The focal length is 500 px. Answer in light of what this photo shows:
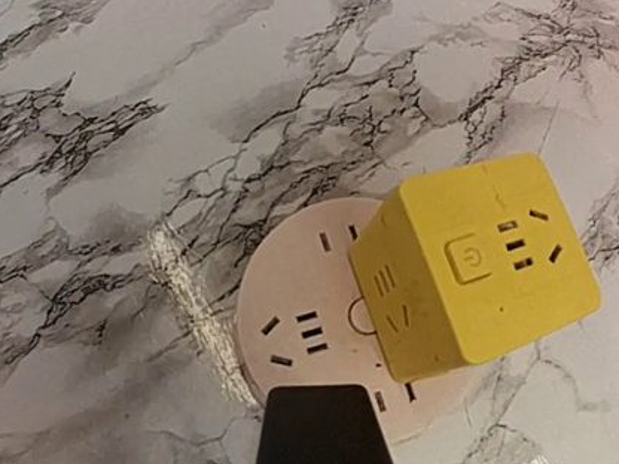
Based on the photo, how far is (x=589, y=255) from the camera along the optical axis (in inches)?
9.96

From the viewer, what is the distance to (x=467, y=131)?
10.56 inches

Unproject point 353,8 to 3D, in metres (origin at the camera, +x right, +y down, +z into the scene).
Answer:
(0.026, -0.138, 0.290)

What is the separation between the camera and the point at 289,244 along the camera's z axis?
19.7 cm

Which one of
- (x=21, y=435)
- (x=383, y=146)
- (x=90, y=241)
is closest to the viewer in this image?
(x=21, y=435)

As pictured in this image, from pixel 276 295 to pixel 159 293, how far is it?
0.056 m

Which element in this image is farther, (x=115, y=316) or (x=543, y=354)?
(x=543, y=354)

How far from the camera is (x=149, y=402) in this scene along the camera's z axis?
0.193m

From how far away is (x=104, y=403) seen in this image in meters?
0.190

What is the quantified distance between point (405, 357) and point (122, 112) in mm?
180

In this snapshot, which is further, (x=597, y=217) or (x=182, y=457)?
(x=597, y=217)

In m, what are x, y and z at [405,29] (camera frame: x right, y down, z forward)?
(0.059, -0.126, 0.290)

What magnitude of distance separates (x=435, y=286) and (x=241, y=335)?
0.079 m

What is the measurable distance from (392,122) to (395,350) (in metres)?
0.134

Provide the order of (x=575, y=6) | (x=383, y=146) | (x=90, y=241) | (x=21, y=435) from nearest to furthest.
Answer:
(x=21, y=435), (x=90, y=241), (x=383, y=146), (x=575, y=6)

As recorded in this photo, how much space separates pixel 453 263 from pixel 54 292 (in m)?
0.168

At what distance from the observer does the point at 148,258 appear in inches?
8.48

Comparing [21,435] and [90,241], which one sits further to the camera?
[90,241]

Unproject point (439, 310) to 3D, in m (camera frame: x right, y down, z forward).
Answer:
(0.037, 0.022, 0.138)

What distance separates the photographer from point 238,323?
184 millimetres

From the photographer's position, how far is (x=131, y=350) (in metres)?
0.200

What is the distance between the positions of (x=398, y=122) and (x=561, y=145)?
10.8 centimetres

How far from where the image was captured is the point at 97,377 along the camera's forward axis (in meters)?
0.194
